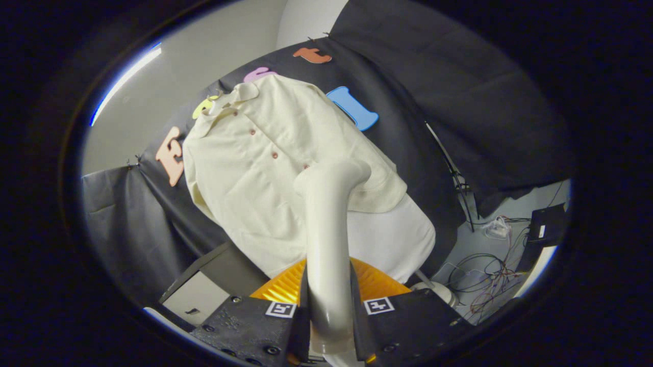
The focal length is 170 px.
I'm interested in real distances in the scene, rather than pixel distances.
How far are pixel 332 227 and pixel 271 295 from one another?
0.07m

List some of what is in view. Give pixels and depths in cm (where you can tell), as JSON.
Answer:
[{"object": "cream short-sleeved shirt", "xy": [254, 168], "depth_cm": 34.0}, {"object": "white board", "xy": [393, 239], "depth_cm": 31.5}, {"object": "garment steamer", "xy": [329, 224]}, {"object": "dark-framed panel", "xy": [214, 280], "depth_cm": 18.5}, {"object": "black box", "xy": [549, 224]}]

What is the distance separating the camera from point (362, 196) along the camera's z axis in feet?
1.09

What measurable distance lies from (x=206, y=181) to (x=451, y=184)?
1086 millimetres

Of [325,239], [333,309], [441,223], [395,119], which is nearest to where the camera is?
[333,309]

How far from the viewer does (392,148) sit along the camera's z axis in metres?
0.70

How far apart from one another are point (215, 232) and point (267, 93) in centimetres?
74.9

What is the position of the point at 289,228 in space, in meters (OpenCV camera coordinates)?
(-0.085, 0.089, 0.328)

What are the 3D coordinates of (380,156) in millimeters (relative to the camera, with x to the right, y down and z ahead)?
(108, -84, 345)

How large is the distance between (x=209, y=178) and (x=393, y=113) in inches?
31.15

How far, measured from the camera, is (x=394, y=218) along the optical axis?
32.4cm

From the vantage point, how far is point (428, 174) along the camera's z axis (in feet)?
2.35

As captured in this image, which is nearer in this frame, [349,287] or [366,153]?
[349,287]

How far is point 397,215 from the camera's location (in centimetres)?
32.4

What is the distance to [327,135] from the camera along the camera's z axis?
0.35m

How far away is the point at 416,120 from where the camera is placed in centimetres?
69.5

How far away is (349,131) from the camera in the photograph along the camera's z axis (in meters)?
0.35

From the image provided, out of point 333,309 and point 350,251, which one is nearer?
point 333,309
